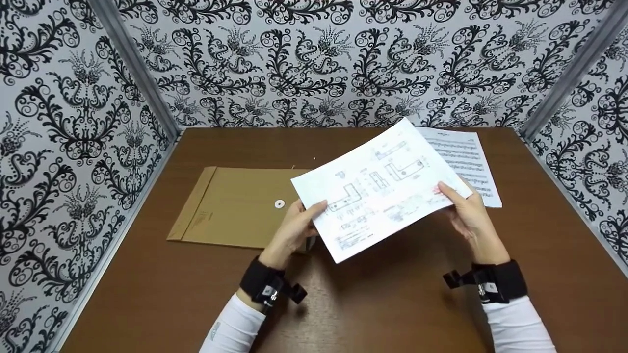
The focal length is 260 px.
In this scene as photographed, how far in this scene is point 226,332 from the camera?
400 mm

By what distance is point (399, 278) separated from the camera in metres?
0.528

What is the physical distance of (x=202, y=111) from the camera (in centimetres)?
85.0

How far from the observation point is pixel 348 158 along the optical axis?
575 mm

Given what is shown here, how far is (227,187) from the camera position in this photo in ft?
2.279

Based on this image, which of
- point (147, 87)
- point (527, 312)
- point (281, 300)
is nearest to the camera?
point (527, 312)

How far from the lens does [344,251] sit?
0.443m

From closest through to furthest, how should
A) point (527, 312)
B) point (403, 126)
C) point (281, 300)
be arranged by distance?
point (527, 312) < point (281, 300) < point (403, 126)

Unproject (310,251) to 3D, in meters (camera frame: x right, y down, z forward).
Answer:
(-0.004, 0.173, 0.579)

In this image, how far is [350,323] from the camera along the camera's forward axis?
18.69 inches

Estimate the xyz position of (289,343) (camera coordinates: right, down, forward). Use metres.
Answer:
(-0.042, 0.309, 0.468)

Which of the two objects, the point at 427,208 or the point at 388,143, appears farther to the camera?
the point at 388,143

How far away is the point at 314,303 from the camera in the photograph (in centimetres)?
50.2

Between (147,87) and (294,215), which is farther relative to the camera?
(147,87)

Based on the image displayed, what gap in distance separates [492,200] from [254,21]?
73.9cm

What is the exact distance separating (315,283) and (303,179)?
0.712ft

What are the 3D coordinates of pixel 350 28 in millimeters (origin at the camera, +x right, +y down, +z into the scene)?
(94, -353, 622)

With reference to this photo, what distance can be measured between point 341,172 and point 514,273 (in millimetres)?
340

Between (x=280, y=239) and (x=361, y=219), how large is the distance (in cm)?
15.4

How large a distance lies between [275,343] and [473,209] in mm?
433

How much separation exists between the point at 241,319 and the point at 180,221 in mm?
330

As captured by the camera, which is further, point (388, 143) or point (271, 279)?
point (388, 143)

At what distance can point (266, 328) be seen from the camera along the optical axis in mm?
487
